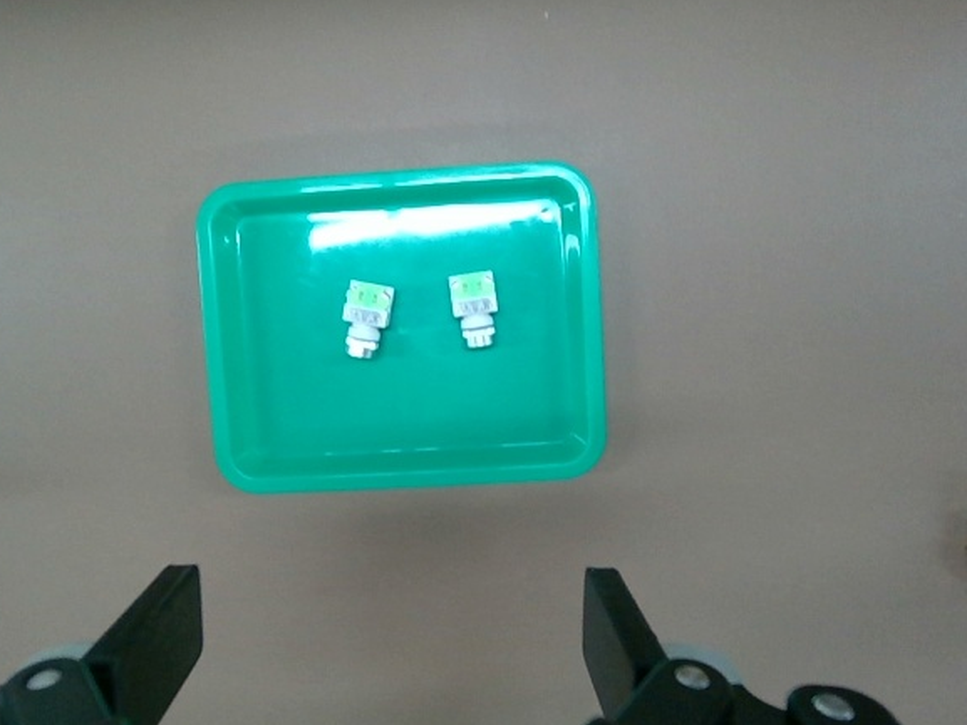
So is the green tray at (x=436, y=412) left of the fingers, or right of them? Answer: right
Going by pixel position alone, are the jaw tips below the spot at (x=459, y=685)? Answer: no
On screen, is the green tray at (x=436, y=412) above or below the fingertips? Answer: above
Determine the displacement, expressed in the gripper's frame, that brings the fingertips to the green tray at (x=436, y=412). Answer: right by 0.4 inches, down by 1.6 inches, forward by 16.1 inches
